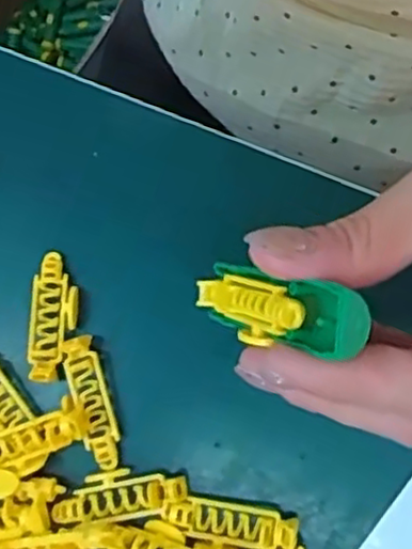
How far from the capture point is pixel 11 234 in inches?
11.68

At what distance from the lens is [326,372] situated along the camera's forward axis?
6.93 inches

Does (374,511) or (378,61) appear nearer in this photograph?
(374,511)

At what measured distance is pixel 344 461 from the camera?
27.4cm

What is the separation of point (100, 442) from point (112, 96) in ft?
0.46

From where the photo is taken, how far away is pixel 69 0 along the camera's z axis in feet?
3.38

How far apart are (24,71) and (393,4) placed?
0.16 metres

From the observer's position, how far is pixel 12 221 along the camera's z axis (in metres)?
0.30

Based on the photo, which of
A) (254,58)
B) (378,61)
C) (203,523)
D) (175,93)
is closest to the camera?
(203,523)

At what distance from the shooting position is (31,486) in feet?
0.89

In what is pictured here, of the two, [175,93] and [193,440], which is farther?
[175,93]

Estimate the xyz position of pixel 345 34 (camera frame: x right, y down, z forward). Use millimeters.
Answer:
(62, -106, 293)

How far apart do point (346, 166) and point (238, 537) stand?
7.43 inches

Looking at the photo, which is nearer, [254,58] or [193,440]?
[193,440]

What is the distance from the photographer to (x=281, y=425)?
27.9 cm

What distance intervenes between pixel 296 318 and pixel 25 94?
0.586 ft

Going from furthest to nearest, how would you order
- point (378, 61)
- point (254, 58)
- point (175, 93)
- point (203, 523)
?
point (175, 93)
point (254, 58)
point (378, 61)
point (203, 523)

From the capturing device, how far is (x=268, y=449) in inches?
10.89

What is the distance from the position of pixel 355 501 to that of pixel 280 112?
18.5 centimetres

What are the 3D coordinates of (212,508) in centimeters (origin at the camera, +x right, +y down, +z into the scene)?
(0.3, 8.3, 26.9)

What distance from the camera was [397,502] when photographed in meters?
0.27

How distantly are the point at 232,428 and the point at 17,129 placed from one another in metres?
0.15

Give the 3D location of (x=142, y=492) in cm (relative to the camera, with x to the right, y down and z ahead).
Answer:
(-2.2, 7.7, 27.0)
